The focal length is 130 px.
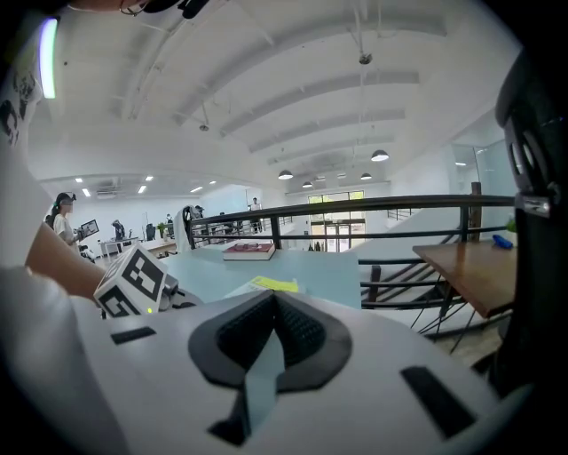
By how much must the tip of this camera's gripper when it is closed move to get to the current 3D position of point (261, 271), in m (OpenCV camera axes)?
(-0.078, 0.136, 0.446)

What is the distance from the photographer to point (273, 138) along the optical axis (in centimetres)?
421.8

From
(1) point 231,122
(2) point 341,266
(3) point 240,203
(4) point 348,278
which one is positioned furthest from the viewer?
(3) point 240,203

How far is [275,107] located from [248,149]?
7.447 feet

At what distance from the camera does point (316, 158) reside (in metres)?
5.599

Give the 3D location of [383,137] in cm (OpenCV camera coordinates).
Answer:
(378.4, -330.9, 370.4)

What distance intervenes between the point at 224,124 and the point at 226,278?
4.347 m

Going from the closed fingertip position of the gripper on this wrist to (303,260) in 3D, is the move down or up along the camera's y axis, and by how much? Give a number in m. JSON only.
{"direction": "down", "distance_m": 0.107}

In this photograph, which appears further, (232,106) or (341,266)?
(232,106)

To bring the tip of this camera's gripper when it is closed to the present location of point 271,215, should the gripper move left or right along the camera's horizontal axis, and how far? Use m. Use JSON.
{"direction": "left", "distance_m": 0.069}

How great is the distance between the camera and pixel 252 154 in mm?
4775

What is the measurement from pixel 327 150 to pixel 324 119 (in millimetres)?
1458

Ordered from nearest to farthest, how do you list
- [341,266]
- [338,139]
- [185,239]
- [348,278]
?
[348,278] → [341,266] → [185,239] → [338,139]

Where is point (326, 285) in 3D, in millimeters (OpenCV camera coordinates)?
(139, 182, 385)

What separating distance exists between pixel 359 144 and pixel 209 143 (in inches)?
204.34

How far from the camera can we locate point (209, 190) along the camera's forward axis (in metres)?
5.803

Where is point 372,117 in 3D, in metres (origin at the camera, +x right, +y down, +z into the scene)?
(2.697, -3.238, 2.877)

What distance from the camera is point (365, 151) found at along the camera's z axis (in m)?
4.652

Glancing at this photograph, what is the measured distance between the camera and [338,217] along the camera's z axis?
6.563 meters

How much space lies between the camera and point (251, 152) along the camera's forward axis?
4653 millimetres

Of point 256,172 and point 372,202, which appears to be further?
point 256,172

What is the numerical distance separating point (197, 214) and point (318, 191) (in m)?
5.778

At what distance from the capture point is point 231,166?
4070 mm

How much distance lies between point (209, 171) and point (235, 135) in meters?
1.520

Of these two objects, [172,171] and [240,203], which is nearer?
[172,171]

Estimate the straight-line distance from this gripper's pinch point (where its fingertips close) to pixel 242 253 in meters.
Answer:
0.636

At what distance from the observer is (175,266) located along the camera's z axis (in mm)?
676
